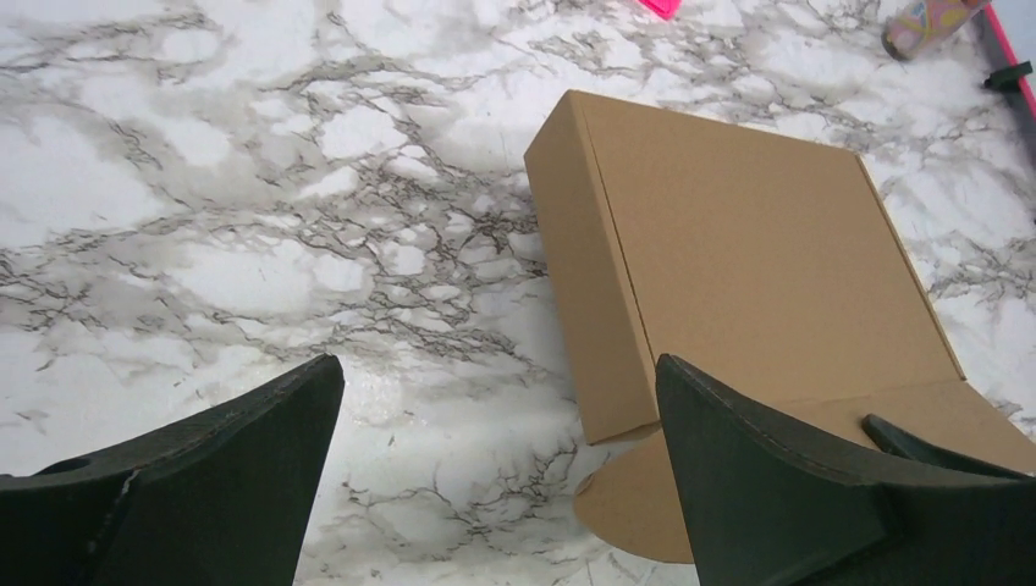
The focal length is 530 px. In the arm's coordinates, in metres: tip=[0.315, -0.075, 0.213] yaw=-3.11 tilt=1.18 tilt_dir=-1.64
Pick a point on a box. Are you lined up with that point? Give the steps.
Box: pixel (745, 244)
Where the gripper would land if it went straight down: (433, 417)
Error right in the image: about 0.162 m
Error up in the image: about 0.091 m
Image right, in the arm's axes = (cos(yaw), sin(yaw)) = (cos(-3.11), sin(-3.11)) = (-1.000, -0.032)
Image up, in the arm's axes = (-sin(yaw), cos(yaw)) = (0.032, -1.000)
Move = error right * image right + error up * image up = 0.162 * (-1.000, -0.032) + 0.091 * (0.032, -1.000) = (-0.159, -0.096) m
Target = tip + move = (0.315, -0.075) + (-0.159, -0.096) = (0.156, -0.171) m
Length of the move = sqrt((-0.159)^2 + (-0.096)^2) = 0.186 m
Lined up (within 0.02 m)? 0.186 >= 0.02, so no
